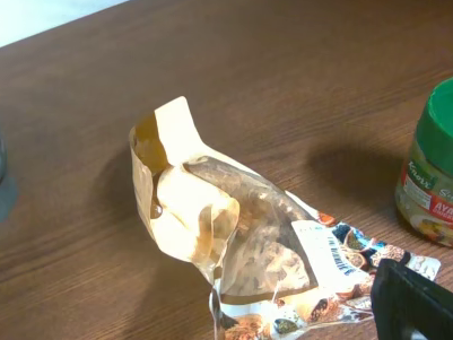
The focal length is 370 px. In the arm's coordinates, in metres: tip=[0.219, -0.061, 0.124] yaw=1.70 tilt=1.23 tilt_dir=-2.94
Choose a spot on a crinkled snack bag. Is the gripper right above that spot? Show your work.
Crinkled snack bag: pixel (287, 263)
Where the gripper would land: below the image
Gap right in the image ~ 0.036 m
Gap up in the image ~ 0.049 m
Image right, in the arm's axes = (cos(yaw), sin(yaw)) = (cos(1.70), sin(1.70)) = (-0.129, 0.992)
Image up, in the arm's axes = (-sin(yaw), cos(yaw)) = (-0.992, -0.129)
Move = gap right * image right + gap up * image up = 0.036 * (-0.129, 0.992) + 0.049 * (-0.992, -0.129) = (-0.053, 0.029) m
New position = tip + move = (0.219, -0.061) + (-0.053, 0.029) = (0.166, -0.032) m
Length of the move = sqrt((-0.053)**2 + 0.029**2) = 0.060 m
Lined up (within 0.02 m)? 0.060 >= 0.02, so no
